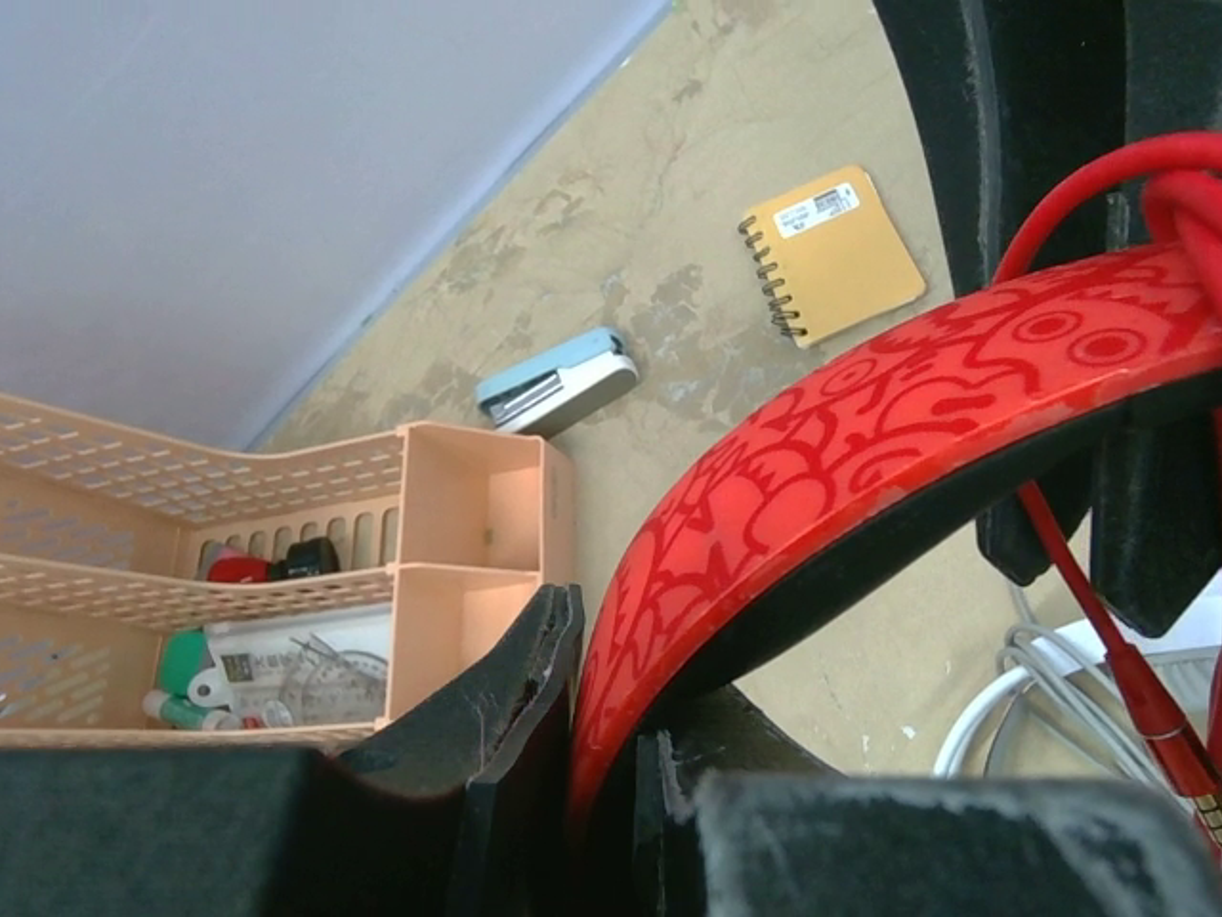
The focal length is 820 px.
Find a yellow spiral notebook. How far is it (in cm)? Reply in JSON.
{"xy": [841, 276], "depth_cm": 48.8}
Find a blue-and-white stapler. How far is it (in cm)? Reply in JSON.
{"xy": [537, 396], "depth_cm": 52.2}
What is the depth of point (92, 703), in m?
0.526
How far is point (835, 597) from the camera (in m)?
0.086
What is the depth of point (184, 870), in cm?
3.0
